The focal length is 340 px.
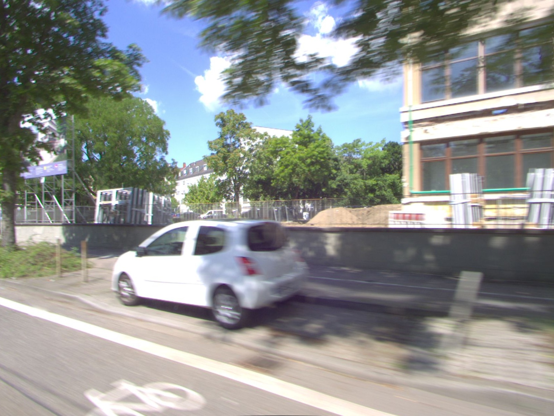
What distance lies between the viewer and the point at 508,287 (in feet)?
20.6

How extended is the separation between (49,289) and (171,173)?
31.9 meters

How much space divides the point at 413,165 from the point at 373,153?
4971 cm

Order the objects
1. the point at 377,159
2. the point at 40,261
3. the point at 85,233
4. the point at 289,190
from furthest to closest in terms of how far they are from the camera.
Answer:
the point at 377,159 → the point at 289,190 → the point at 85,233 → the point at 40,261

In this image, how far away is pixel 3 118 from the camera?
33.1ft

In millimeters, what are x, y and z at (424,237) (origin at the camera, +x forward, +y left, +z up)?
(7652, -3323, -632)

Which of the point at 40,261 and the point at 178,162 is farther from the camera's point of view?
the point at 178,162

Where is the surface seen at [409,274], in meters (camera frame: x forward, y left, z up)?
(7.64, -2.99, -1.45)

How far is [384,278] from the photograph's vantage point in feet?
24.0

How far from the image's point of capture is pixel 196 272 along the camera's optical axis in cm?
496

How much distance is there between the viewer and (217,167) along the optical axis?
47.4m

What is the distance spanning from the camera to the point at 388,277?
24.2ft

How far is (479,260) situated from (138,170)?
38470 mm

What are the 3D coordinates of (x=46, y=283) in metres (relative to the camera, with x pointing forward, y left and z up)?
(7.50, 5.10, -1.60)

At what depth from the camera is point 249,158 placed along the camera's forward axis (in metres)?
42.7

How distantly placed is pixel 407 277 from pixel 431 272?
65 cm

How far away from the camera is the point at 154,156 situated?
36531 mm

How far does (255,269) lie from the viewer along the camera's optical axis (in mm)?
4718

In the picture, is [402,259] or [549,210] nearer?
[402,259]

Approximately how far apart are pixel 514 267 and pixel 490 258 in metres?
0.44

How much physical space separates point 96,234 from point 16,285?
24.0ft

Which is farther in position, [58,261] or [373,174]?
[373,174]

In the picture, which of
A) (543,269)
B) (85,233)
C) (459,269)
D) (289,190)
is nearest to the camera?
(543,269)
